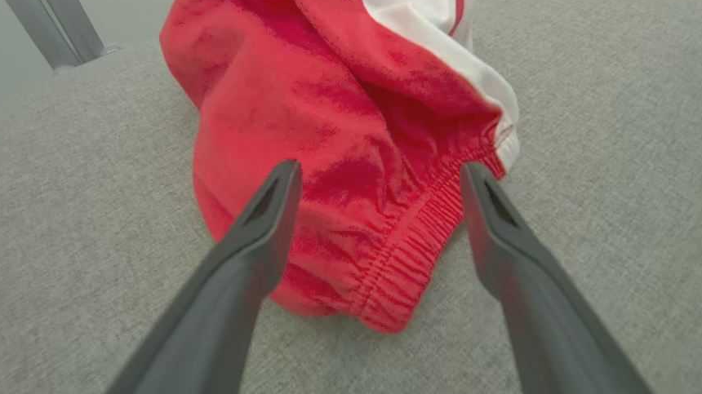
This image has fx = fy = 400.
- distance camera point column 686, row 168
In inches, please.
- approximately 7.0 inches
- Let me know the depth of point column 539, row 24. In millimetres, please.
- approximately 261 millimetres
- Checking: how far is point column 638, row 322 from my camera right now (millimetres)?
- approximately 140 millimetres
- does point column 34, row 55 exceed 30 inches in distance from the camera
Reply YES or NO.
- NO
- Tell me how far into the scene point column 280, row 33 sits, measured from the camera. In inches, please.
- approximately 5.7 inches
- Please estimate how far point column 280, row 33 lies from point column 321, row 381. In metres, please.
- approximately 0.121 metres
